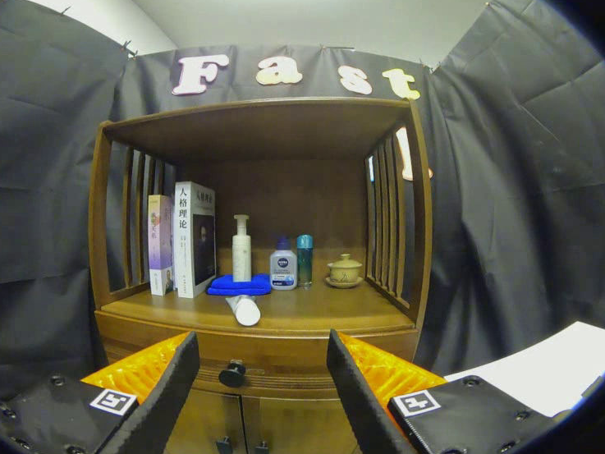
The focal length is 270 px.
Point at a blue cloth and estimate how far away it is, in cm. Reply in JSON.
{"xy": [226, 287], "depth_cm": 55.1}
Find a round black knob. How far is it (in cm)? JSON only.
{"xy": [233, 376], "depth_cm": 32.3}
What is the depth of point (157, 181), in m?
0.62
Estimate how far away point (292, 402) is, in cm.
33.5
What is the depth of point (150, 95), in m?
1.15
